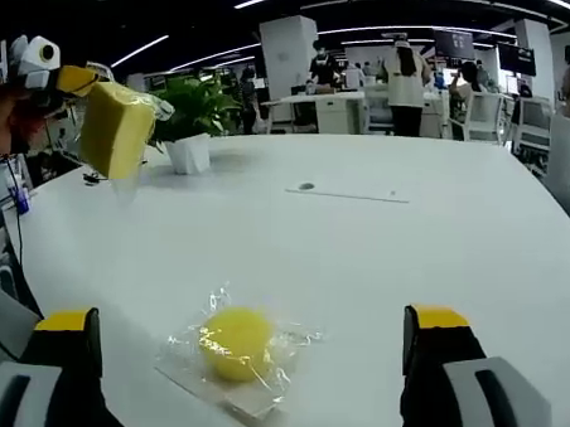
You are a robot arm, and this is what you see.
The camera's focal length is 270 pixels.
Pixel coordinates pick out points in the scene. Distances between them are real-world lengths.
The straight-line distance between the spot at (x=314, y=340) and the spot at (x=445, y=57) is 335.1 centimeters.
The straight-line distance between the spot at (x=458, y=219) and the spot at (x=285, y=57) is 583.7 centimeters.
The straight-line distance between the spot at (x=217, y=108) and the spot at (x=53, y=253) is 66.1 centimeters.
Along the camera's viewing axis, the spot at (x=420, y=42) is 503.9 centimeters out.
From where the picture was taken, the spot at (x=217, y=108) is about 79.8 centimeters away.
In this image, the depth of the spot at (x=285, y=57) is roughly 514.2 centimeters.
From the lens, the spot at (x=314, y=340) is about 27.5 centimeters away.
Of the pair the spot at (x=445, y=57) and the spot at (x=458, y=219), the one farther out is the spot at (x=445, y=57).
